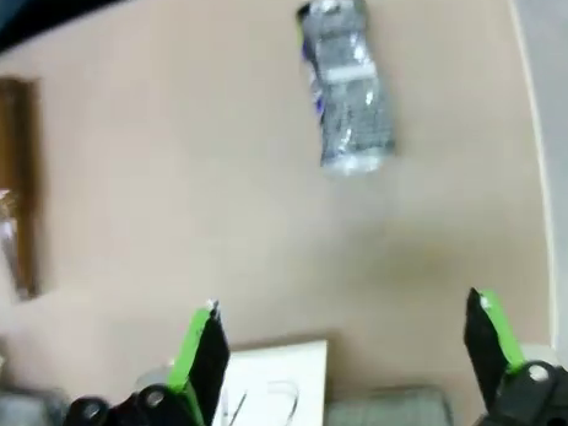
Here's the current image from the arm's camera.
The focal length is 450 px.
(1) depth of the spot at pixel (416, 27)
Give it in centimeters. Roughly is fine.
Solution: 30
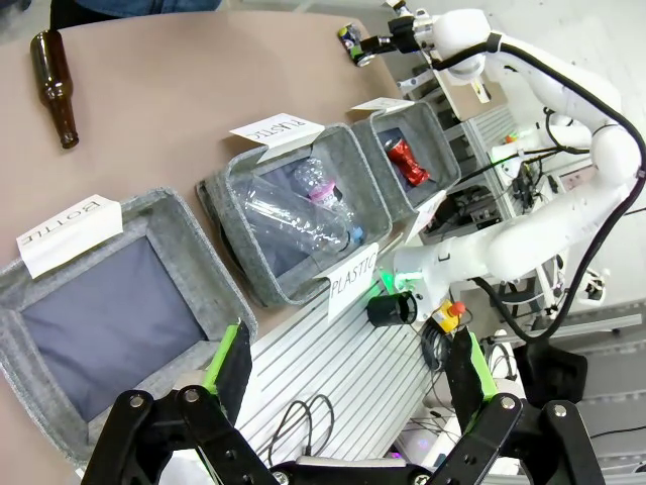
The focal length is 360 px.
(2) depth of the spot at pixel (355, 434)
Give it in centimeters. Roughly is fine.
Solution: 61
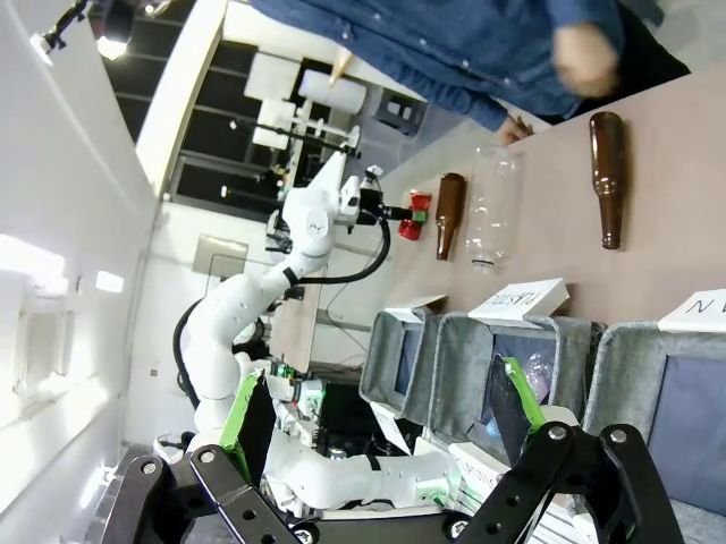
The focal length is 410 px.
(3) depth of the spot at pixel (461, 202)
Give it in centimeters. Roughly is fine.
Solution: 80
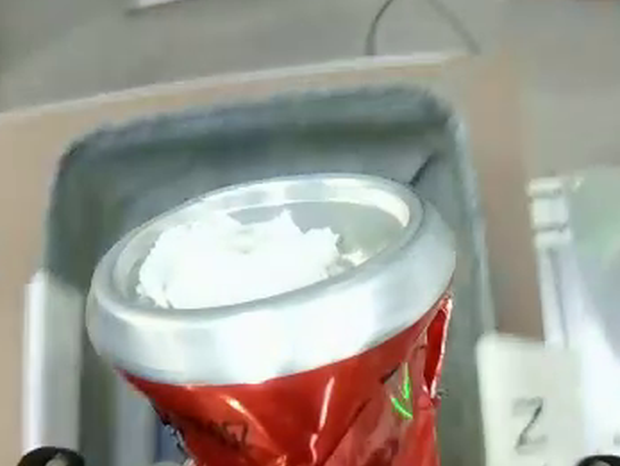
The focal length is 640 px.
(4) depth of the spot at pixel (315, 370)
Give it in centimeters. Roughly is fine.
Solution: 8
